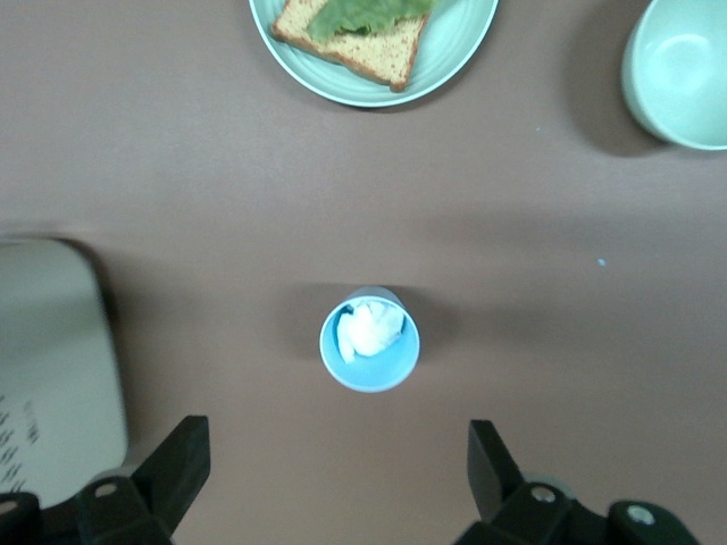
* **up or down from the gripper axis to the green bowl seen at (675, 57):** up
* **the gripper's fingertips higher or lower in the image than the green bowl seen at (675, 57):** lower
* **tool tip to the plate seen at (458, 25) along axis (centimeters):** 21.3
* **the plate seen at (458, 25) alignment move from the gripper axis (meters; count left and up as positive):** [-0.084, 0.249]
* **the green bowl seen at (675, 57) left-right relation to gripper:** right
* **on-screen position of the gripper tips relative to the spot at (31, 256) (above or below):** below
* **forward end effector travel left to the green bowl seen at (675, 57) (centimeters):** 21.2
